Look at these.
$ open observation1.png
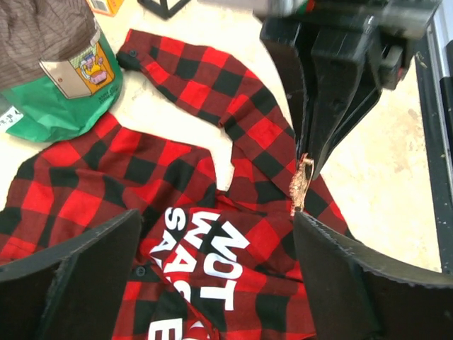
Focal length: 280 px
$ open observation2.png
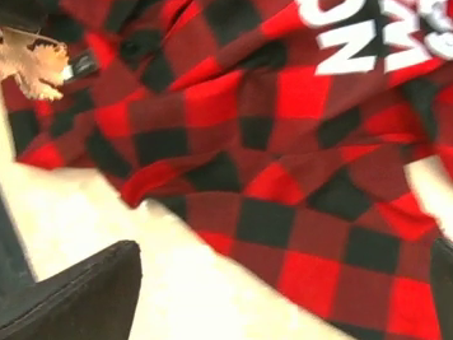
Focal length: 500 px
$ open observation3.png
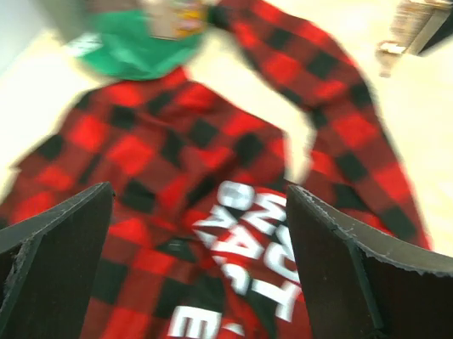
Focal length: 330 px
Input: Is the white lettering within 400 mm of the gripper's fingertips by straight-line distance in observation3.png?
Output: yes
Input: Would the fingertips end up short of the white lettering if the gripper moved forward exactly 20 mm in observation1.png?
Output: yes
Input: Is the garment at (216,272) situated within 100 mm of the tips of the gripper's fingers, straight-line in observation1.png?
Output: no
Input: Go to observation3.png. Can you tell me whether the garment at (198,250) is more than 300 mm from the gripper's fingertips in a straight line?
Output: no
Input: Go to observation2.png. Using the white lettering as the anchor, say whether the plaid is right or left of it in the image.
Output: left
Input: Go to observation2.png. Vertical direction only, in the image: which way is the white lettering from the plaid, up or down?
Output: up
